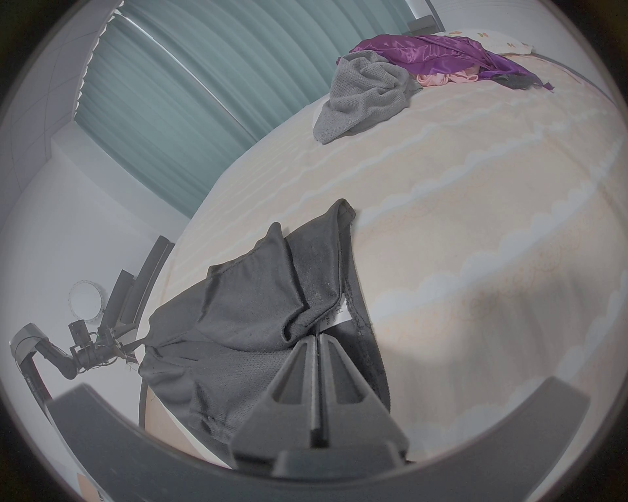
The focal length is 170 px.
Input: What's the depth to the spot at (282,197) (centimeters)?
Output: I'd estimate 25.2 centimeters.
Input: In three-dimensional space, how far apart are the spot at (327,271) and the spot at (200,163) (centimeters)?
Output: Roughly 210.1 centimeters.
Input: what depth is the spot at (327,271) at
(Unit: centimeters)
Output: It's 12.4 centimeters away.
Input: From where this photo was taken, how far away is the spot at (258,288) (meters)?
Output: 0.158 meters or so.
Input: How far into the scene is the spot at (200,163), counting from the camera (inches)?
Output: I'd estimate 59.6 inches.
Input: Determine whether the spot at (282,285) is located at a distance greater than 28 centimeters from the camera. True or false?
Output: False
